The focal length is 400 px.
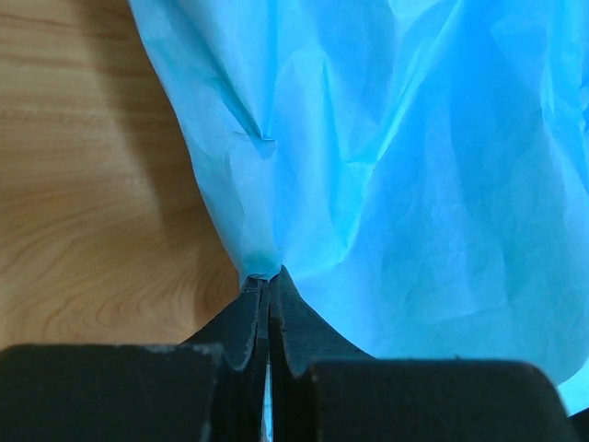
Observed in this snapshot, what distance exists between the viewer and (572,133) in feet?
0.52

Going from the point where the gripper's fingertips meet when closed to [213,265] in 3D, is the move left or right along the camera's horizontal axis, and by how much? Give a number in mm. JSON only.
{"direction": "left", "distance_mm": 21}

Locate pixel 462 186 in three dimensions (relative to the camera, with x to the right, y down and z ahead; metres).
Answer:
(0.071, -0.015, 0.174)

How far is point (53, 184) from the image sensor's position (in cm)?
11.0

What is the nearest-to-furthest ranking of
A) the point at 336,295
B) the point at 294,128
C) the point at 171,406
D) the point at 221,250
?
the point at 171,406 → the point at 294,128 → the point at 221,250 → the point at 336,295

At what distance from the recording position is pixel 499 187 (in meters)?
0.17

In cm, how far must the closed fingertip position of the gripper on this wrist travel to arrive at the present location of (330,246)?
2.8

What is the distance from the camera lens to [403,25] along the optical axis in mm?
141

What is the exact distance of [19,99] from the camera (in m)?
0.10

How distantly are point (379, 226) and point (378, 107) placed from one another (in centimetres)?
5.6

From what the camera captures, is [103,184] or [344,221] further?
[344,221]

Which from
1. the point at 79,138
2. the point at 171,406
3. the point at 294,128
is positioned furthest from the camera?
the point at 294,128

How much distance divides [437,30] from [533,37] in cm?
3.5

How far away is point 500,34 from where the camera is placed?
0.16 metres

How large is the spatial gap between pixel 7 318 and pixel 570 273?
195mm

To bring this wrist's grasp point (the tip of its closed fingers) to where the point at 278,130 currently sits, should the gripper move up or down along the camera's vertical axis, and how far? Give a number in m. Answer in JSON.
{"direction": "up", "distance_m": 0.048}

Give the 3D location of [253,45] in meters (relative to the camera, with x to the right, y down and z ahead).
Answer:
(-0.011, -0.048, 0.108)

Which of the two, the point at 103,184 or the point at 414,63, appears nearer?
the point at 103,184

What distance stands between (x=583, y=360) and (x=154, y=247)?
164mm

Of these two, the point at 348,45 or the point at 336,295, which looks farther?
the point at 336,295

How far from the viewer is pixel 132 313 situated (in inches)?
5.33

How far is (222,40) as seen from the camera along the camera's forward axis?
10.2 centimetres

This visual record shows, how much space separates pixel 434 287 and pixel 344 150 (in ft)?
0.26

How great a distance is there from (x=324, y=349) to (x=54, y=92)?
0.317 ft

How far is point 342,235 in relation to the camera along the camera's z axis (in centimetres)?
16.6

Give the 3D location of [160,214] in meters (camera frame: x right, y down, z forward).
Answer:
(-0.046, -0.002, 0.133)

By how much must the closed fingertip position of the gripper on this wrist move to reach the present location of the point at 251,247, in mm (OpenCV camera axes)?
(-3, -11, -28)
